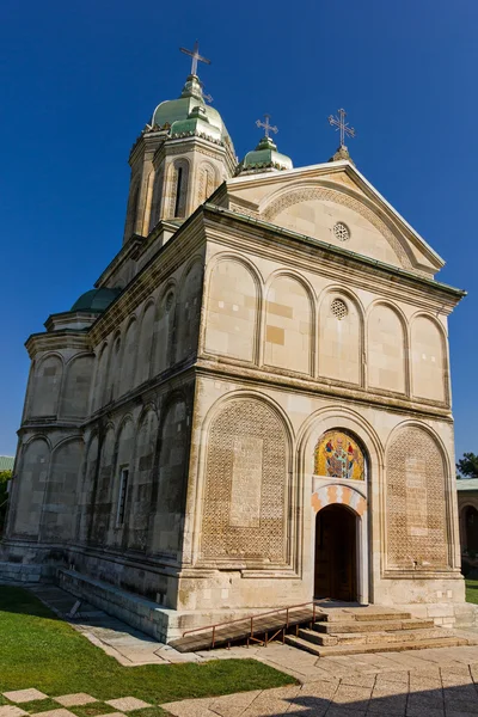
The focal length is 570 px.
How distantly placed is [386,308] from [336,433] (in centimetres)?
384

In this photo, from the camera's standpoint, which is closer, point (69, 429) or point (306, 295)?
point (306, 295)

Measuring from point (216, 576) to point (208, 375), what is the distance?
379cm

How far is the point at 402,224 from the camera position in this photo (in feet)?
50.4

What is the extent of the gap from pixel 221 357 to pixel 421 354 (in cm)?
600

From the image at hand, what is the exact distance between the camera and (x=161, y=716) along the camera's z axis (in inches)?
241

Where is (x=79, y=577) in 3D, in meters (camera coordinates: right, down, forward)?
(-4.27, 5.87, 15.20)

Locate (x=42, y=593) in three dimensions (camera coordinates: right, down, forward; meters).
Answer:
(-5.42, 6.47, 15.65)

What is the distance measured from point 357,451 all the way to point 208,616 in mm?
5034

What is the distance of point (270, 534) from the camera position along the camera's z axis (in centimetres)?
1134

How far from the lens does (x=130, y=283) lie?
1586cm

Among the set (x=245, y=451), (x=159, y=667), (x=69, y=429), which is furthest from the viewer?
(x=69, y=429)

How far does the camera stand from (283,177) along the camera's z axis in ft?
44.8

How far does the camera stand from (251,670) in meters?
8.14

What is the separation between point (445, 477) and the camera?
1415cm

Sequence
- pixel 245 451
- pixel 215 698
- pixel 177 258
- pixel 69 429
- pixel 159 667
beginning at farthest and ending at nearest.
1. pixel 69 429
2. pixel 177 258
3. pixel 245 451
4. pixel 159 667
5. pixel 215 698

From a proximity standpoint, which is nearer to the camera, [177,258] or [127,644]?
[127,644]

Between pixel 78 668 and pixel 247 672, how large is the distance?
7.87ft

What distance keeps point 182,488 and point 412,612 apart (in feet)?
19.7

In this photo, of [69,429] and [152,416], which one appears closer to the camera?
[152,416]

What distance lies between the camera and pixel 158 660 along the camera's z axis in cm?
862

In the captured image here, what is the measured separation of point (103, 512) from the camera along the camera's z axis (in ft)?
51.2

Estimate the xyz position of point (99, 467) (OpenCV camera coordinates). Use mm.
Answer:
(-4095, 3216, 16703)
